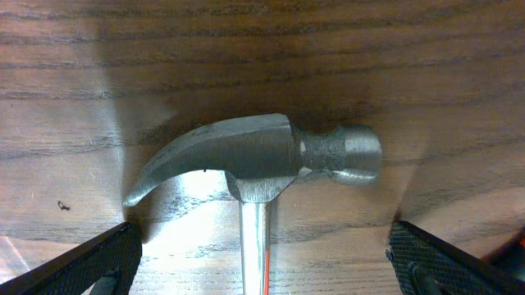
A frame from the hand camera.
Relative to the gripper, where exactly is the hammer: left/right, above/below, ahead/behind?
Answer: 2 millimetres right; 43 millimetres up; 14 millimetres back
